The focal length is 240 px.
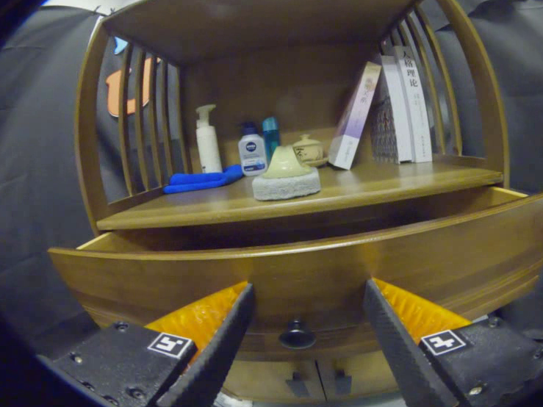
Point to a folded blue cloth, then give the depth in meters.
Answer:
[202,181], 0.440 meters

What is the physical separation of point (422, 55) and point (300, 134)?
1.124 ft

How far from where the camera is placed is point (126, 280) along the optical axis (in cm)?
16.2

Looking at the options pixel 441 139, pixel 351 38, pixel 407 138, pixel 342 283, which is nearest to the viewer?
pixel 342 283

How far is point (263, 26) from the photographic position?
35.3 cm

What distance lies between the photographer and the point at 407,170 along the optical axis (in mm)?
297

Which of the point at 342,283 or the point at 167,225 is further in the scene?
the point at 167,225

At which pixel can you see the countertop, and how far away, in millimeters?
(344,192), 230 millimeters

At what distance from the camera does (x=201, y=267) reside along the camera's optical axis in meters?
0.147

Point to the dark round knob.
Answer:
(297, 336)

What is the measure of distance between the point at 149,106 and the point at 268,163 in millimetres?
310

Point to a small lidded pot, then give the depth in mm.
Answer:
(308,149), 463 mm

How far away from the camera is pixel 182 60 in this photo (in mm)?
461

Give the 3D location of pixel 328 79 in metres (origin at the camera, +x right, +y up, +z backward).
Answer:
(0.128, 0.342, -0.483)

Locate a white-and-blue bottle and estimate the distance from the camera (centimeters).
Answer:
(252, 150), 51.7 centimeters

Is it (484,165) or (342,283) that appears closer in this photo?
(342,283)

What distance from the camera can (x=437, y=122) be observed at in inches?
11.79

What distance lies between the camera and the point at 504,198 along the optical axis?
0.551 feet

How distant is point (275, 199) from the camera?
246 millimetres

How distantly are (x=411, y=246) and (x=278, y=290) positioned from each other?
9.3 centimetres

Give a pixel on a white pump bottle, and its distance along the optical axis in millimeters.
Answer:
(208, 139), 484 millimeters

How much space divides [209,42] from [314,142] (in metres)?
0.365

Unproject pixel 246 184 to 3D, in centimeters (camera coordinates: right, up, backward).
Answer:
(-4.4, 3.9, -41.4)
